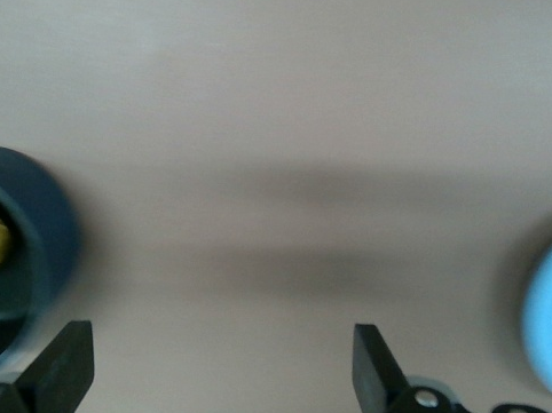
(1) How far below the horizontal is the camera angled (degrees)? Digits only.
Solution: 76
